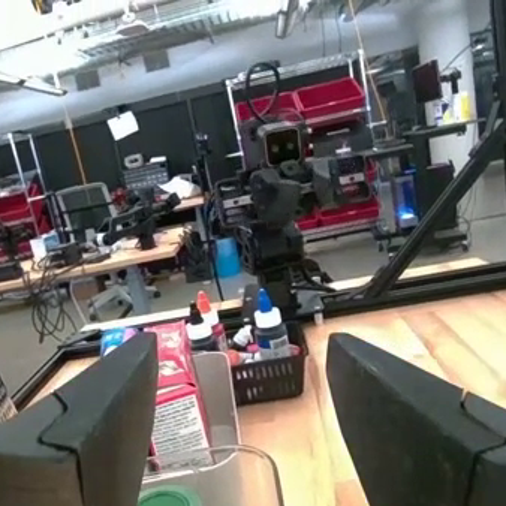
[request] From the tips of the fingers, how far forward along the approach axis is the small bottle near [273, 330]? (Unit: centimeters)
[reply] Around 38 centimetres to go.
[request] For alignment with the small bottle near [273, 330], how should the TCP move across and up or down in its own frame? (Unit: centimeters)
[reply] The gripper should go 7 centimetres right and 18 centimetres down.
